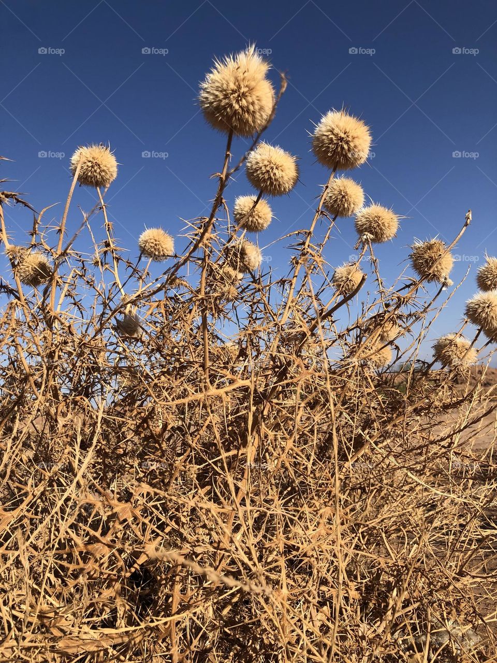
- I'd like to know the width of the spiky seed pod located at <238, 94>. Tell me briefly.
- 5.1 cm
